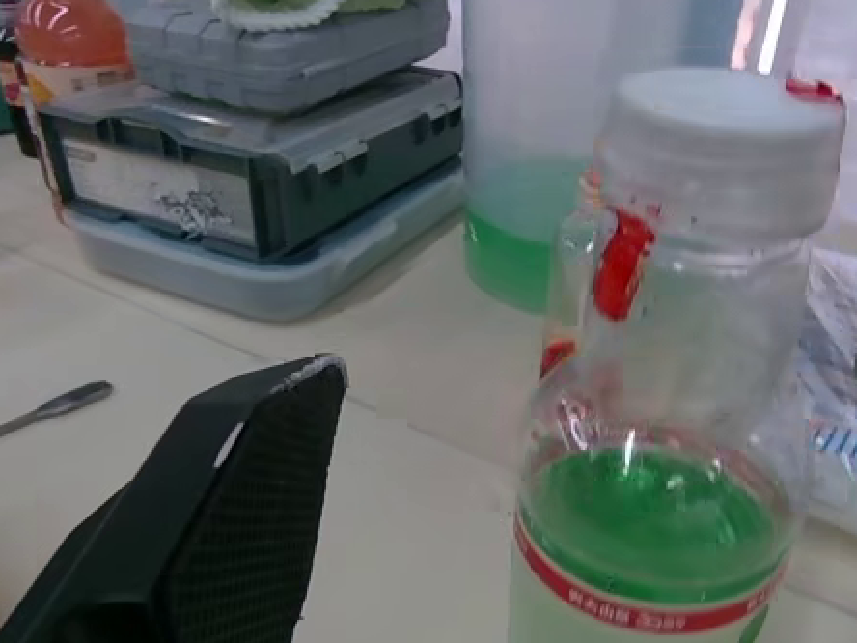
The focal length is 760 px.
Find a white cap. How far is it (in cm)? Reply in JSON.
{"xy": [730, 153], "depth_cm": 10.4}
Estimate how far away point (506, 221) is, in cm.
41.7
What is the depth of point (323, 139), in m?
0.412
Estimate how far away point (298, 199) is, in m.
0.399
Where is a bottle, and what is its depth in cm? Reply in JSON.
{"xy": [666, 470], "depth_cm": 13.2}
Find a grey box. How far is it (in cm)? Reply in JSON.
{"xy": [190, 55], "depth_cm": 42.9}
